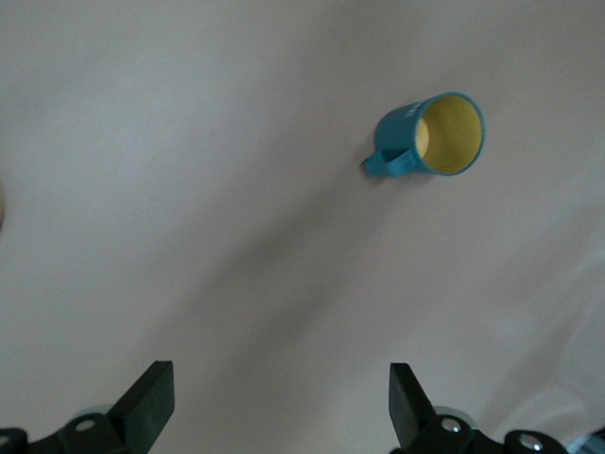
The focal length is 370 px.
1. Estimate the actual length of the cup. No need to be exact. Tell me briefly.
around 11 cm
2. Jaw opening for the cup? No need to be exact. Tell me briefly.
About 7 cm across.
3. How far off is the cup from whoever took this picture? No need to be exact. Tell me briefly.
It's roughly 43 cm from the lens.
